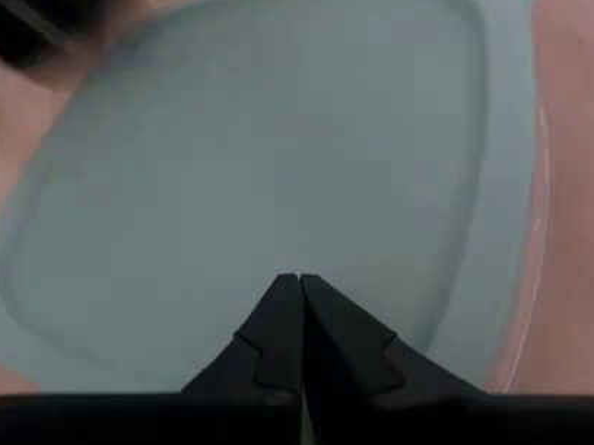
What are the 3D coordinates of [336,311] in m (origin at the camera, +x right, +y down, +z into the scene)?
(0.007, 0.016, 0.085)

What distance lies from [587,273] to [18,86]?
0.36 metres

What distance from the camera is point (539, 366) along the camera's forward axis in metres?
0.16

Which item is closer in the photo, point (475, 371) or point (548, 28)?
point (475, 371)

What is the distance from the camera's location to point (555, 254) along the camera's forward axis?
0.563 feet

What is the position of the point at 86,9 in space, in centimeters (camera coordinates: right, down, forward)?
(-6.2, -6.3, 13.3)

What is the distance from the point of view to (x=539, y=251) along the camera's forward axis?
0.17 metres

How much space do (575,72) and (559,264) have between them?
0.09 metres

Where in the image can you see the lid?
[267, 140]

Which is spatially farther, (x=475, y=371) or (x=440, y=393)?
(x=475, y=371)

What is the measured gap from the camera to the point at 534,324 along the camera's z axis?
0.16 meters

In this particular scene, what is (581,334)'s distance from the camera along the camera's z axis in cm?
15.8

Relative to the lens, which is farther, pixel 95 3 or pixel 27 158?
pixel 27 158

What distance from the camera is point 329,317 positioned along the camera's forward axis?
8.3 cm

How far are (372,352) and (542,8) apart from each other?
0.22m

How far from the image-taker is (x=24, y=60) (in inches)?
6.07

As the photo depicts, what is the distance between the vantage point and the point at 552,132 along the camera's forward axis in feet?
0.64

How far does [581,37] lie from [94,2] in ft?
0.65
